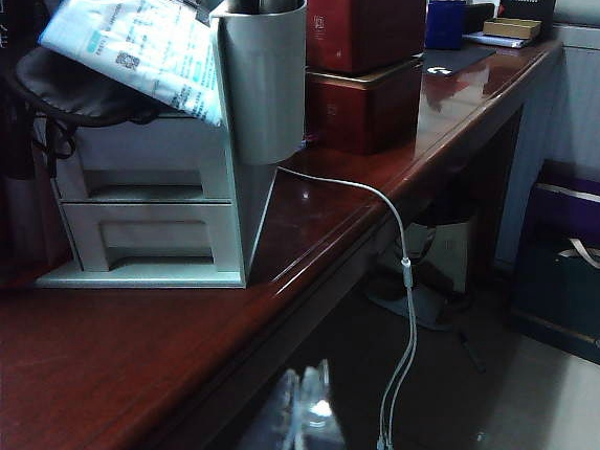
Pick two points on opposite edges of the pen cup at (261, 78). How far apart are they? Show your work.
True size ~ 9.7 cm
Opposite edges: (258, 15), (266, 164)
Apparent size = sqrt((266 - 258)**2 + (164 - 15)**2) = 149 px
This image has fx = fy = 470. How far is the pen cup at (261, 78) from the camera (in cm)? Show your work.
Distance from the camera = focal length * true size / apparent size = 470 * 9.7 / 149 = 30.6 cm
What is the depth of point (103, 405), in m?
0.264
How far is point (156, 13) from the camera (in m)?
0.297
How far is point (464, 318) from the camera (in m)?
1.406
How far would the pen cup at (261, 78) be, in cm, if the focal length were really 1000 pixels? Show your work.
Distance from the camera = focal length * true size / apparent size = 1000 * 9.7 / 149 = 65.1 cm
